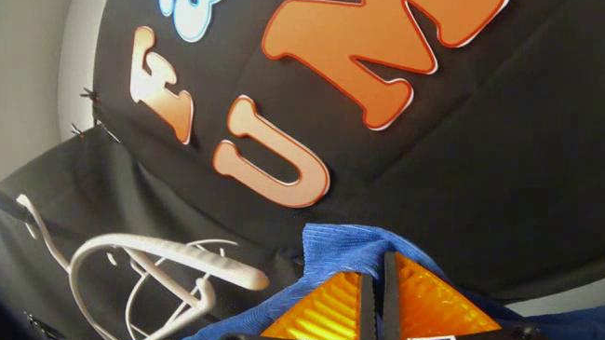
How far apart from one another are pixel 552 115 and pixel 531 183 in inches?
7.25

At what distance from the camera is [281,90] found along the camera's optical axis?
0.580 meters

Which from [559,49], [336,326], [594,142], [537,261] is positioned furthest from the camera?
[537,261]

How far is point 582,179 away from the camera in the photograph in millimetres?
439

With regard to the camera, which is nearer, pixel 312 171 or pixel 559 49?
pixel 559 49

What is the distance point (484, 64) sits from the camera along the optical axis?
15.54 inches

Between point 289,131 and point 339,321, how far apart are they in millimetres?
560

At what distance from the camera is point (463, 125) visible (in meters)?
0.481

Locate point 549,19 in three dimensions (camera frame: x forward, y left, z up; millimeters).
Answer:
(290, -381, 264)

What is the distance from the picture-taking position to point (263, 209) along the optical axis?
0.817m

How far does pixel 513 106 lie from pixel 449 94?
125mm

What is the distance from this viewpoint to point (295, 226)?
2.671ft

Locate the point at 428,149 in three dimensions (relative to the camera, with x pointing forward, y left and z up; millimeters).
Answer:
(542, -244, 42)

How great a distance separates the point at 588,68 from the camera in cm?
30.2

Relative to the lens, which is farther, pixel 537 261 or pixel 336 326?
pixel 537 261

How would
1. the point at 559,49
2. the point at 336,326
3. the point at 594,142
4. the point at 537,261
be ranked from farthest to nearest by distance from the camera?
the point at 537,261 → the point at 594,142 → the point at 559,49 → the point at 336,326

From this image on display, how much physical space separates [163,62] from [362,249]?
30.42 inches

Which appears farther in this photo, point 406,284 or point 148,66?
point 148,66

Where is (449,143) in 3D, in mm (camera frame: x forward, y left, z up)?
(517, -278, 52)

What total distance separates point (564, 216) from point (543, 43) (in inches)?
19.65

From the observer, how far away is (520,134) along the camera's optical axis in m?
0.443

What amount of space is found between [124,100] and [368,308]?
3.431ft

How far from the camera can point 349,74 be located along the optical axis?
49.9 centimetres
